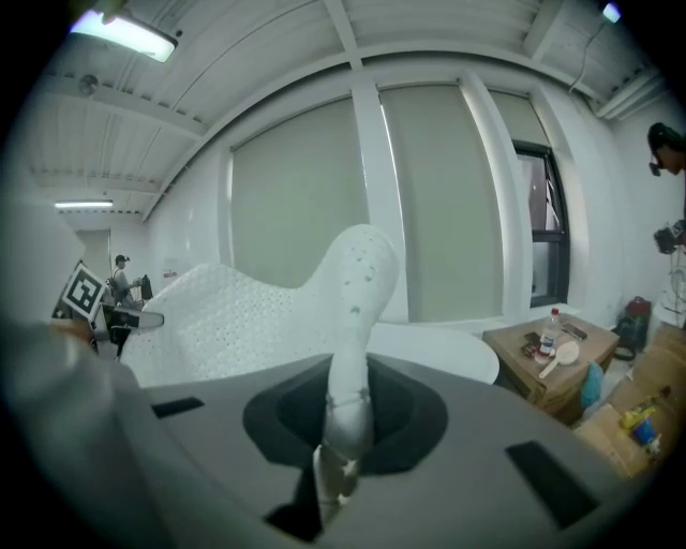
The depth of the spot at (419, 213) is 109.9 centimeters.
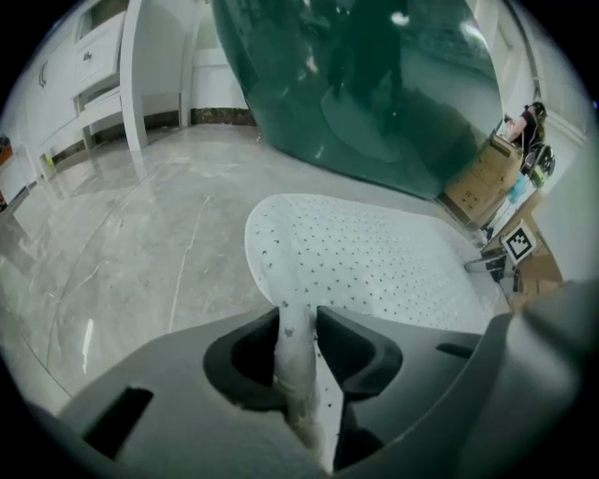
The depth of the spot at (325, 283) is 13.3 centimeters.
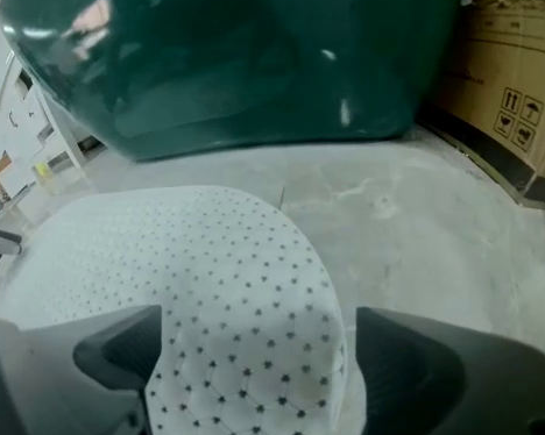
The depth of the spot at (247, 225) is 18.5 centimeters.
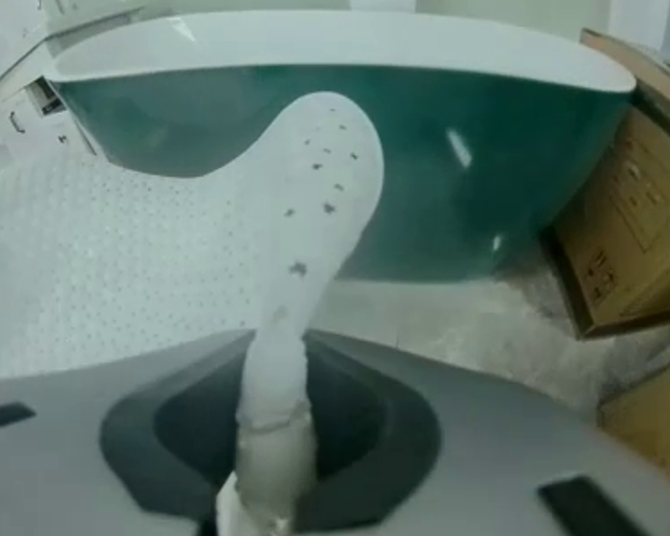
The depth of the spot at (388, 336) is 64.7 centimeters.
